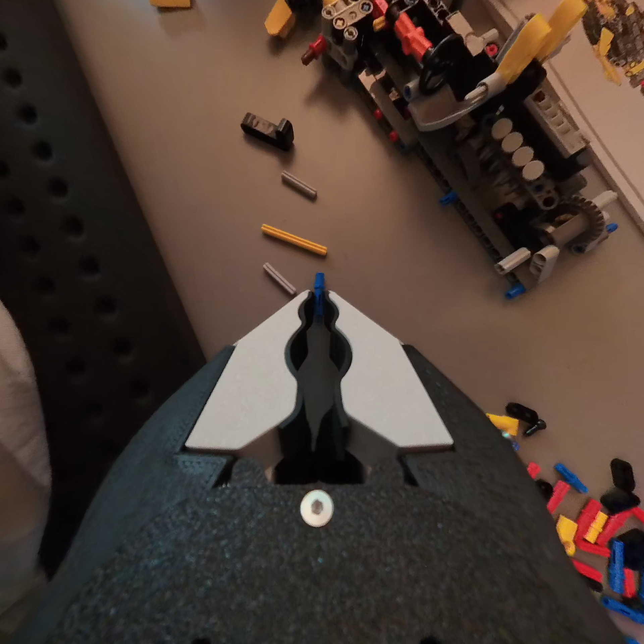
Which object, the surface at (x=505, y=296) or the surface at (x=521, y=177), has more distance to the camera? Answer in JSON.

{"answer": "surface at (x=505, y=296)"}

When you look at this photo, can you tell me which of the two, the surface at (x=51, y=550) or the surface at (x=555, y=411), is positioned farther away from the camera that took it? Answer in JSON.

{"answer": "surface at (x=555, y=411)"}

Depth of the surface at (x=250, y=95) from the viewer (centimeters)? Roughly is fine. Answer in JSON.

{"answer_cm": 16}

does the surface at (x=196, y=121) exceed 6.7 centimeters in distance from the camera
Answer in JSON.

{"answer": true}

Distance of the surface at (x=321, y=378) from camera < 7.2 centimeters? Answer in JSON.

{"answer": false}

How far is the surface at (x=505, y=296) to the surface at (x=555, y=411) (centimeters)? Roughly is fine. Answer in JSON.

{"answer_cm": 7}

